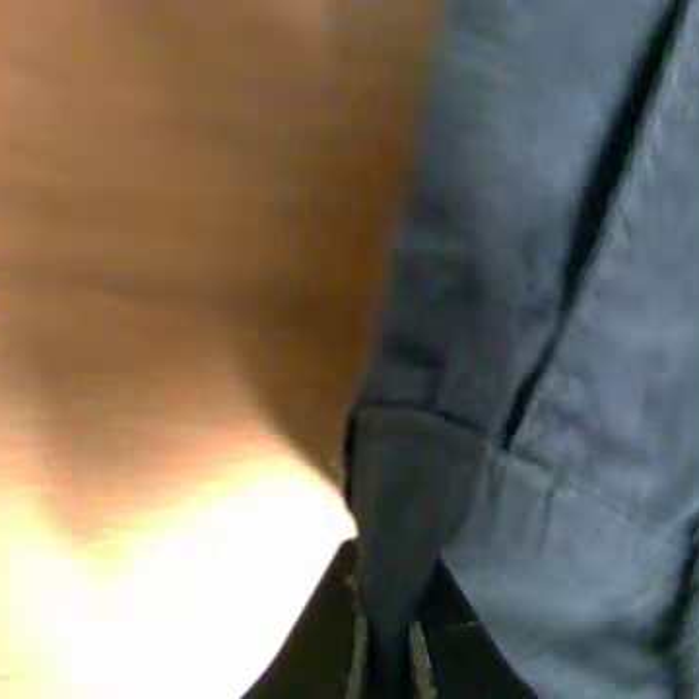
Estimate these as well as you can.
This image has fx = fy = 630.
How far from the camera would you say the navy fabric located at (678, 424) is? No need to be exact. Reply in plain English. It's about 20 cm away.
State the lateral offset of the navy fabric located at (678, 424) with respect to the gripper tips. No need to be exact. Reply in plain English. Something like 9 cm to the right.
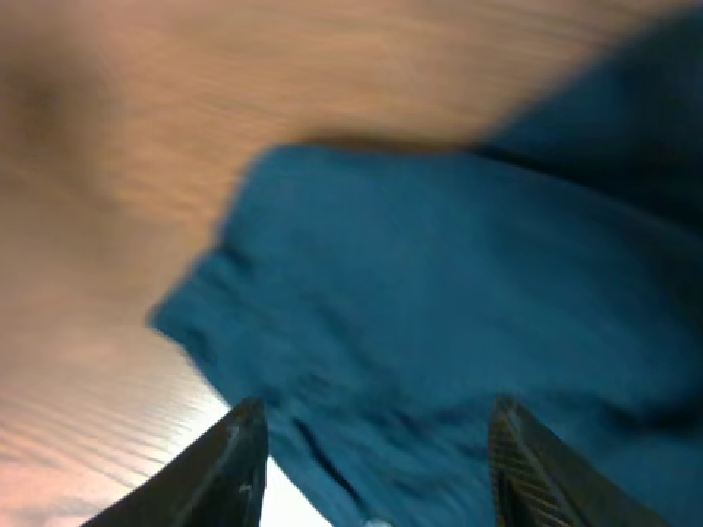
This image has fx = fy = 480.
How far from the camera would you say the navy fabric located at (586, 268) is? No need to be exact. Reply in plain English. It's about 29 cm away.
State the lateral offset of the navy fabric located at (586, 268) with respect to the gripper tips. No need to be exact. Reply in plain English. Something like 13 cm to the right.
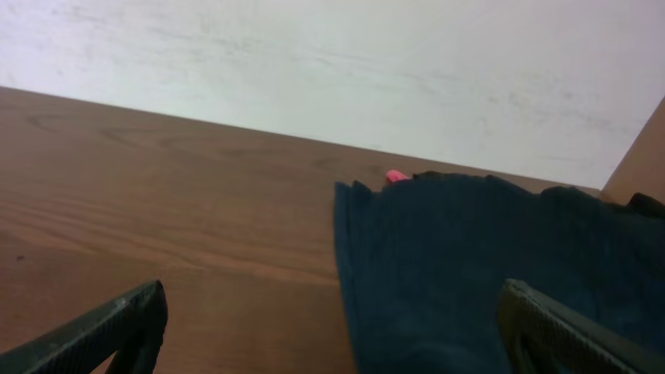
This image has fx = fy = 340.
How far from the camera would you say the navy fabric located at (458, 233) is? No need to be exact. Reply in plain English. It's about 40 cm away.
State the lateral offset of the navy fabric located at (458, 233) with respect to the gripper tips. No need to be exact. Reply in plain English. Something like 15 cm to the right.
